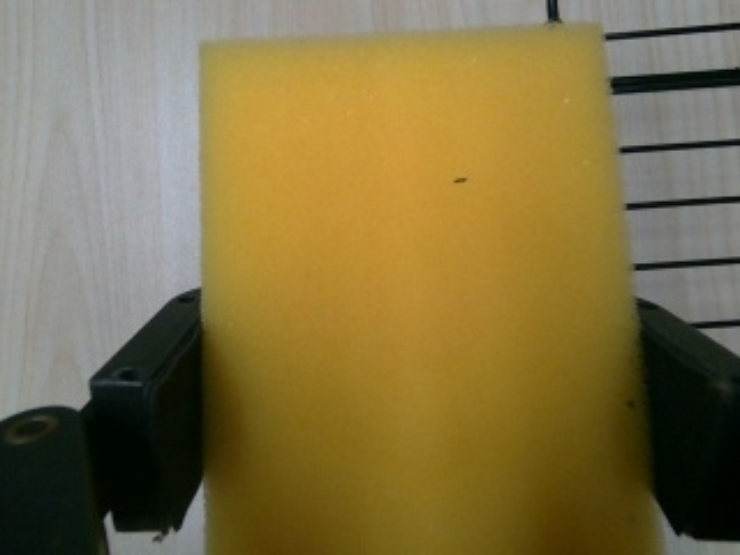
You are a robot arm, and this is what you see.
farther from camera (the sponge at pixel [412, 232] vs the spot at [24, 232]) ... spot at [24, 232]
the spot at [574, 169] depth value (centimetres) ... 6.9
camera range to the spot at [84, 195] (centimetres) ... 18.0
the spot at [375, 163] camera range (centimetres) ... 6.9
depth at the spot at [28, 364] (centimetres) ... 17.4
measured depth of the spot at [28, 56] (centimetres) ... 18.4
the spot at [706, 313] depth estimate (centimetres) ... 17.8
